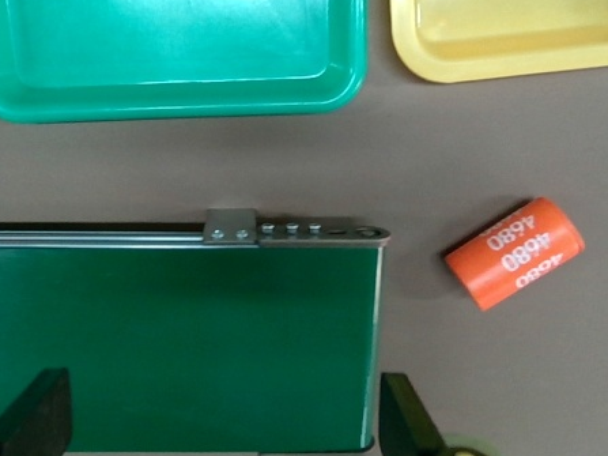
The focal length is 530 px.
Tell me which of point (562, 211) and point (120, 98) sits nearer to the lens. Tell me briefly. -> Point (120, 98) is closest.
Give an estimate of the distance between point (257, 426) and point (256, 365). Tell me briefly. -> I get 0.047 m.
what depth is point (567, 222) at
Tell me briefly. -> It's 0.369 m away.
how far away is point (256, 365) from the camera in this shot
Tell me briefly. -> Depth: 0.345 m.
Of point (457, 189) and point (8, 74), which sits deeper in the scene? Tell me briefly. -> Point (457, 189) is the farther one.
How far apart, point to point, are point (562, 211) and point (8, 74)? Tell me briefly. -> Straight line: 0.404 m.
